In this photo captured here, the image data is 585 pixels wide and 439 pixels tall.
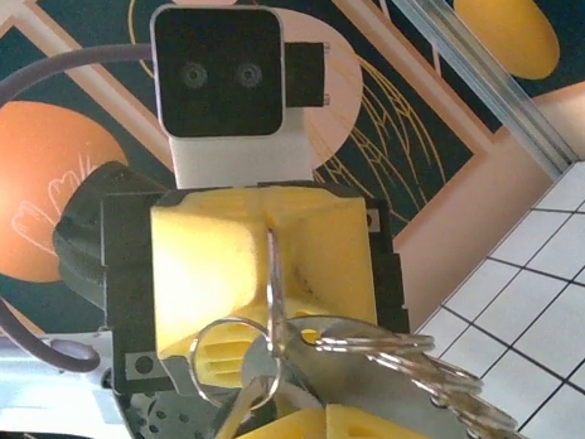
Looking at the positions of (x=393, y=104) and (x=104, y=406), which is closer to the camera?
(x=104, y=406)

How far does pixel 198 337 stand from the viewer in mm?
99

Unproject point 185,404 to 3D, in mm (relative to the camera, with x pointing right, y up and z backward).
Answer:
(-54, -94, -250)

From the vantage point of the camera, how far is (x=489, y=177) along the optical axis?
79.3 cm

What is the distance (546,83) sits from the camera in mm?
701

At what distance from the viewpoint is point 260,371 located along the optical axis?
0.330ft

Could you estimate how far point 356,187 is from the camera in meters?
0.783

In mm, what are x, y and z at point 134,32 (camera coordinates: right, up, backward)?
(-227, 269, -743)

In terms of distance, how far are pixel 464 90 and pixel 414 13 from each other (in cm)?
14.0

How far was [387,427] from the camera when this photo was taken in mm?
77

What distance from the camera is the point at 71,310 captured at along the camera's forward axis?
0.760m

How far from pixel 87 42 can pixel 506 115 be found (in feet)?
2.088

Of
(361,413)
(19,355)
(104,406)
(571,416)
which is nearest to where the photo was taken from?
(361,413)

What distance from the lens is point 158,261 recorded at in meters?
0.114

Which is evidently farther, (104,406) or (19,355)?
(19,355)

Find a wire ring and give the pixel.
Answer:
[272, 283]

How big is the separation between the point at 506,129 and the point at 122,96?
1.943ft

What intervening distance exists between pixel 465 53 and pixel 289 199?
0.731 metres
